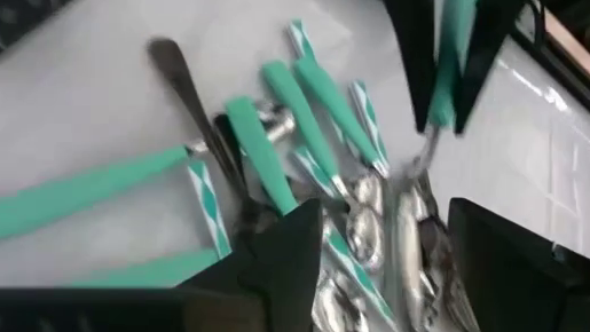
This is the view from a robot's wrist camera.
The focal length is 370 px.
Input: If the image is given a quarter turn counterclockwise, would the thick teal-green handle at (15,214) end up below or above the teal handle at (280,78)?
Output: below
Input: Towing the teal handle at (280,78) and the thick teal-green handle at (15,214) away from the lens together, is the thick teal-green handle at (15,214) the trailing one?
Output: yes
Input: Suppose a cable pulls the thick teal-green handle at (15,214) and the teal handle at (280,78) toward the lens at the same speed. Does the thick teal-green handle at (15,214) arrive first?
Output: yes
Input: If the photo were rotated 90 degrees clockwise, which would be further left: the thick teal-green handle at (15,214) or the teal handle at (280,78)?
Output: the thick teal-green handle
